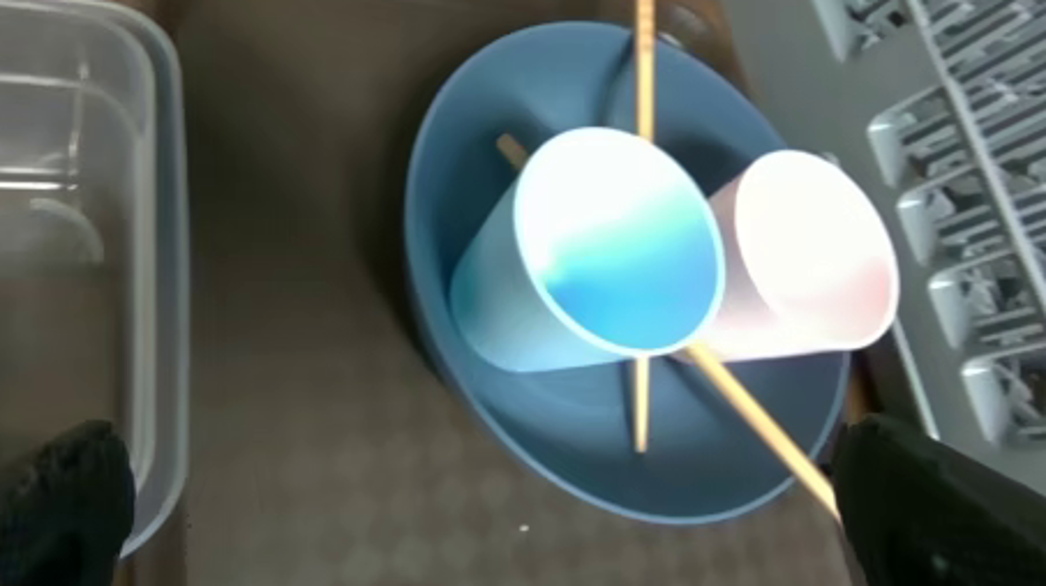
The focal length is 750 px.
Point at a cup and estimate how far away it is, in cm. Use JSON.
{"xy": [589, 273], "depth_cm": 29.8}
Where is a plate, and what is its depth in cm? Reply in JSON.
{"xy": [543, 86], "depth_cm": 33.5}
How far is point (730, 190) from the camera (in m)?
0.273
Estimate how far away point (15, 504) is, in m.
0.075
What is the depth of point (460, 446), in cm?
28.1
